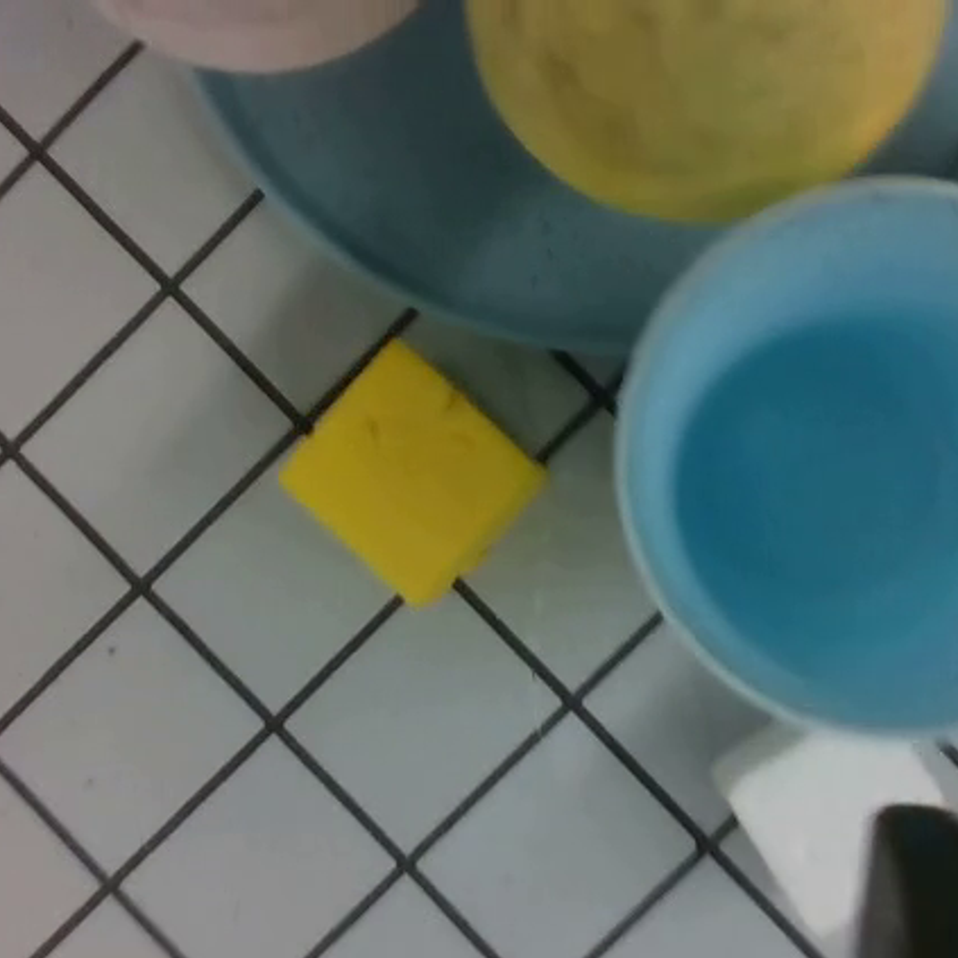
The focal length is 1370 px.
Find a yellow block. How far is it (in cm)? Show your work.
Position in the image: (411, 476)
Edges: (334, 405), (487, 547)
Apparent size = sqrt((487 - 334)^2 + (547 - 405)^2) = 209 px
Physical size: about 4.1 cm
Distance from the camera = focal length * physical size / apparent size = 1370 * 4.1 / 209 = 26.9 cm
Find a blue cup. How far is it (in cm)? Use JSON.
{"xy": [895, 435], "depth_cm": 27.8}
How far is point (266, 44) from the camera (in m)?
0.233
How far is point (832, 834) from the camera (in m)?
0.271
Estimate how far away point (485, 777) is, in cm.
29.9
